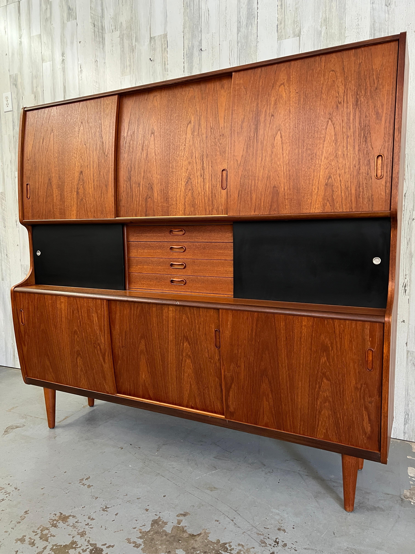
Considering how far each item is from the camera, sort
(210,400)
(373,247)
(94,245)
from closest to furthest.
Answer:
(373,247)
(210,400)
(94,245)

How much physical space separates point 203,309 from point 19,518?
3.88 ft

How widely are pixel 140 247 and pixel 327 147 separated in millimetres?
1090

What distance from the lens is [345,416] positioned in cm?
155

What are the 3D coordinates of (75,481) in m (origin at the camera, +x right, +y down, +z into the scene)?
(-0.64, 0.99, 1.88)

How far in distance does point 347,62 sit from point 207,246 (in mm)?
973

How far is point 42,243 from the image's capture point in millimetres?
2381

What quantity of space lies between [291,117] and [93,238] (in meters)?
1.24

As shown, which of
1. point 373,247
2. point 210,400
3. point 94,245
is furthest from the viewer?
point 94,245

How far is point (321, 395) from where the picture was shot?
5.20 ft

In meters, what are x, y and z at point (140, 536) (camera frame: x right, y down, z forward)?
(-0.27, 1.02, 1.53)

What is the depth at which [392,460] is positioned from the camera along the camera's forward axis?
79.4 inches

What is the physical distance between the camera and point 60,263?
7.66ft

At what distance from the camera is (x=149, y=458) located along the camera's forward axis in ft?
6.74

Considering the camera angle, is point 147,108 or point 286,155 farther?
point 147,108

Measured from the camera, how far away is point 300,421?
1.64m

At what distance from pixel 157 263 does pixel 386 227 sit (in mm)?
1135

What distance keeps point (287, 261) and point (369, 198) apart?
42cm

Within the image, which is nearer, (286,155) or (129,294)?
(286,155)

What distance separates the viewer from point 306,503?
5.57 feet

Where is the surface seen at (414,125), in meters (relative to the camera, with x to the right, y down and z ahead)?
(1.08, -0.79, 2.01)

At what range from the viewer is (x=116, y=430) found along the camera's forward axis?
237cm
